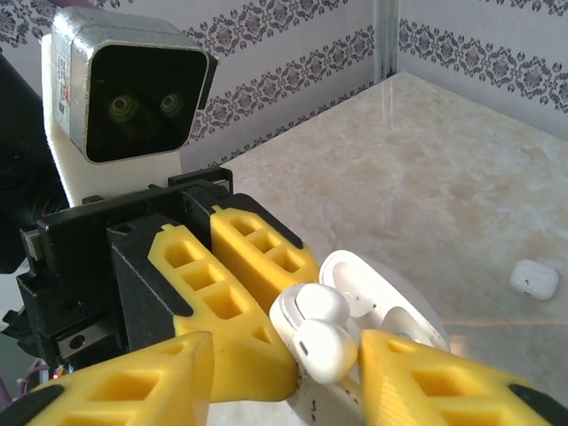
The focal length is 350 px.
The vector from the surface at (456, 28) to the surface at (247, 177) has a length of 48.6cm.
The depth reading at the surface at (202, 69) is 12.1cm.
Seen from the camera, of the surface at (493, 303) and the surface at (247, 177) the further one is the surface at (247, 177).
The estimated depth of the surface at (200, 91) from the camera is 12.7cm.
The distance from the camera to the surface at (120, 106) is 10.9cm.
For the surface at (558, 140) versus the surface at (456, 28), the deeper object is the surface at (456, 28).
